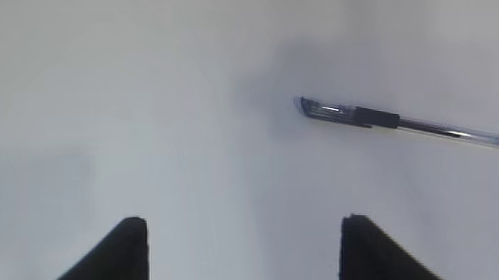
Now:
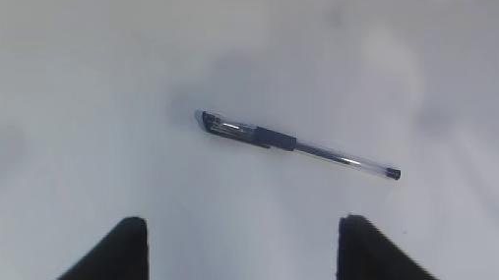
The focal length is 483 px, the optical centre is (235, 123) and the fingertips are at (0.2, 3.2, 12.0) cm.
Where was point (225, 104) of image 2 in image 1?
[317, 88]
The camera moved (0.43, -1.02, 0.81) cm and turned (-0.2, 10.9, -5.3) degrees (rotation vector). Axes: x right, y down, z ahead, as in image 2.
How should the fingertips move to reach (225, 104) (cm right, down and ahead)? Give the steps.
Match in image 1: (317, 88)
Lens distortion: small
Corrected for the turn = (317, 88) rotated by (0.2, -10.9, 5.3) degrees = (227, 90)
Parallax in y = 90 - 104 = -14 px
Pixels from centre = 90 - 123 = -33 px
Depth = (focal length · move down - pixels from centre · move ahead) / parallax = (483 · (-1.02) - (-33) · 0.81) / (-14) = (-492.66 - (-26.73)) / (-14) = -465.93 / (-14) = 33.3 cm
Right of the camera = (x - centre x) · depth / focal length = (225 - 235) · 33.3 / 483 = -0.7 cm
Down from the camera = (y - centre y) · depth / focal length = (104 - 123) · 33.3 / 483 = -1.3 cm
Offset = (right, down, depth) - fingertips = (-0.7, -1.3, 33.3) - (0.2, 3.2, 12.0) = (-0.9, -4.5, 21.3) cm
Between the fingers? no
